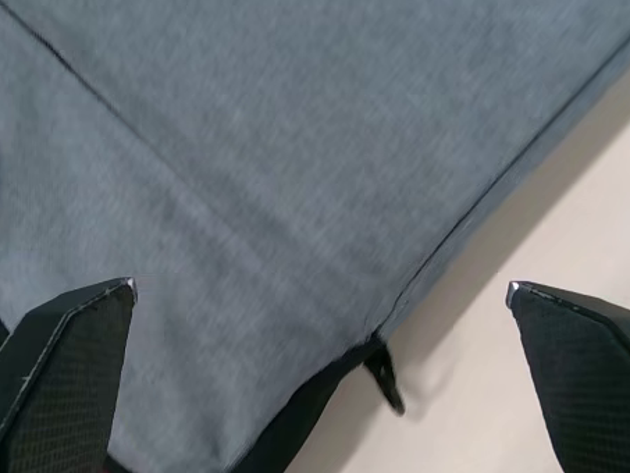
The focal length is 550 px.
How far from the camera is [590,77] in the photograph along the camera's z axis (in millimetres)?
154

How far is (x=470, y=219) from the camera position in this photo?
0.155 m

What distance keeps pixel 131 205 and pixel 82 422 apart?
0.112 meters

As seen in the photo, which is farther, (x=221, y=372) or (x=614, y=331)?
(x=221, y=372)

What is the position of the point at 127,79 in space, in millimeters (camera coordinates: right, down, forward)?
(-66, -54, 187)

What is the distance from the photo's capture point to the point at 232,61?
0.579ft

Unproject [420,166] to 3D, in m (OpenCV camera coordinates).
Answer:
(0.029, -0.020, 0.157)

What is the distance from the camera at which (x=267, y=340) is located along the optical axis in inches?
6.06

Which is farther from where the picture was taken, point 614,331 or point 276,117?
point 276,117

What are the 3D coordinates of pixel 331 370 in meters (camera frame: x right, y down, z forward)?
(0.004, 0.039, 0.156)

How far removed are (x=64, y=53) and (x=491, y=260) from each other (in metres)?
0.167

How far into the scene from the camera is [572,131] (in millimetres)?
160

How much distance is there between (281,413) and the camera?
0.155 meters

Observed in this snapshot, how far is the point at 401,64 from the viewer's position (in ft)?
0.536

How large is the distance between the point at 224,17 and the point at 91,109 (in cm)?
5.7

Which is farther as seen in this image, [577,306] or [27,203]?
[27,203]

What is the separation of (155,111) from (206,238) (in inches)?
1.96

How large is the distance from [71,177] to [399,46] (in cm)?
11.7

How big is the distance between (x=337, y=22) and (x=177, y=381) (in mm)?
119

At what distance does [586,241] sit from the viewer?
0.517 feet

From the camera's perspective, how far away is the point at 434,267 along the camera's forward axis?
15.4 cm
